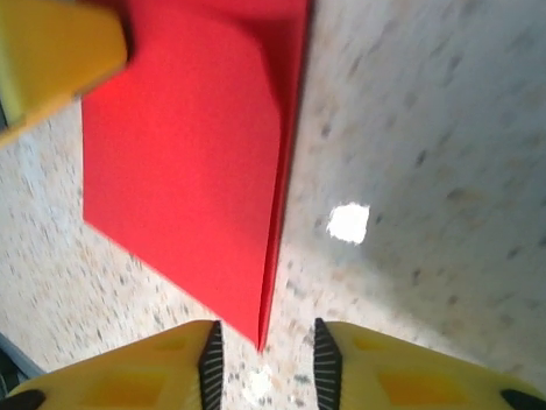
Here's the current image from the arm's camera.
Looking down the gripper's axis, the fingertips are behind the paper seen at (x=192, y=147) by 5.2 centimeters.
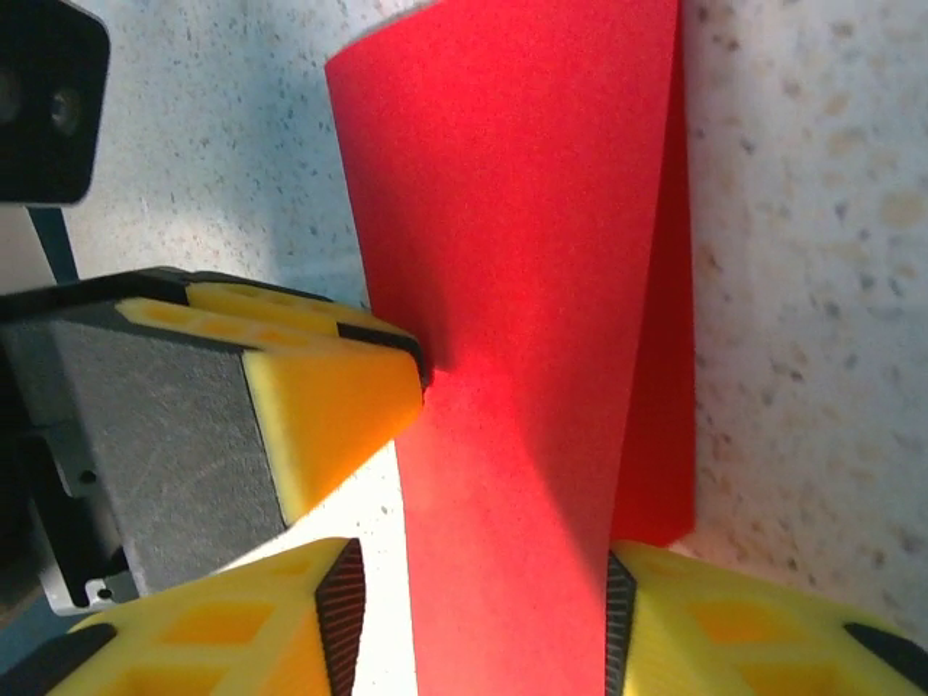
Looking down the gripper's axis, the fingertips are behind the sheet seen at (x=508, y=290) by 4.0 centimeters.
